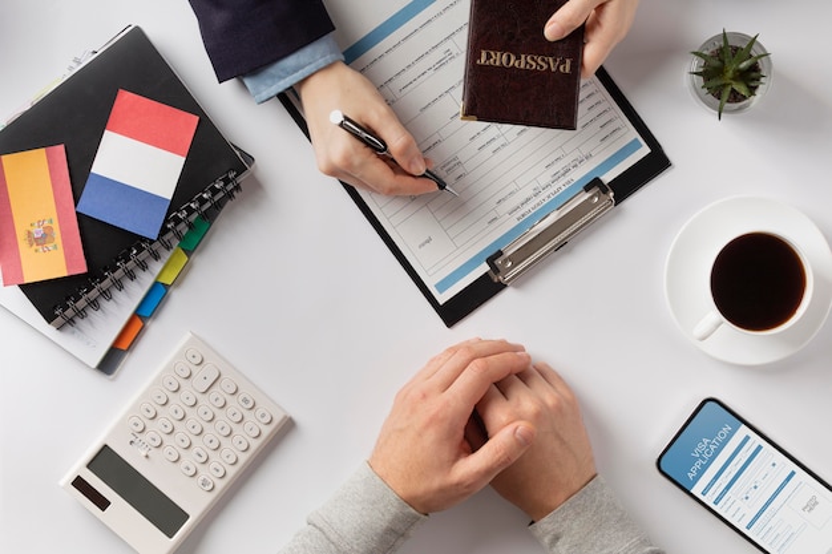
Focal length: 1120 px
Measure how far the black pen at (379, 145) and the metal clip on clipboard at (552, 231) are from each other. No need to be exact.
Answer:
6 inches
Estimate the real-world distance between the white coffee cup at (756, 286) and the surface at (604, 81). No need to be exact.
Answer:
8 inches
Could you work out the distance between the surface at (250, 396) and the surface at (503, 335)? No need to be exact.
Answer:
9 inches
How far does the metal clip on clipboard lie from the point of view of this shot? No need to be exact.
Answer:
36 inches
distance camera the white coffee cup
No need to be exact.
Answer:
35 inches
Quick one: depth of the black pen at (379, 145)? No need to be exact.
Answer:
35 inches
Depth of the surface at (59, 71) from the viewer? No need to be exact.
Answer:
37 inches
